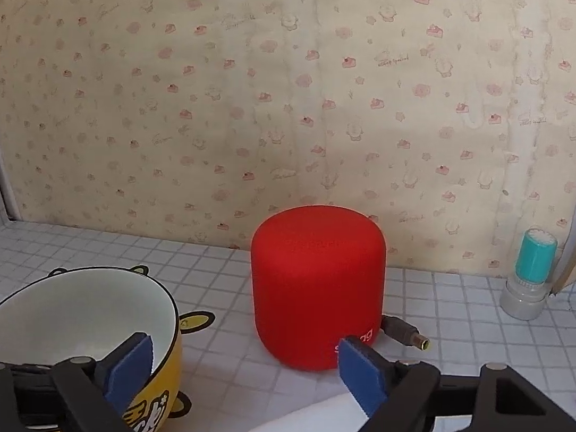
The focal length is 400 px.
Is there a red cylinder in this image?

Yep.

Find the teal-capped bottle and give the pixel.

(532, 272)

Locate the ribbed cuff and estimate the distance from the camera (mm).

Not visible.

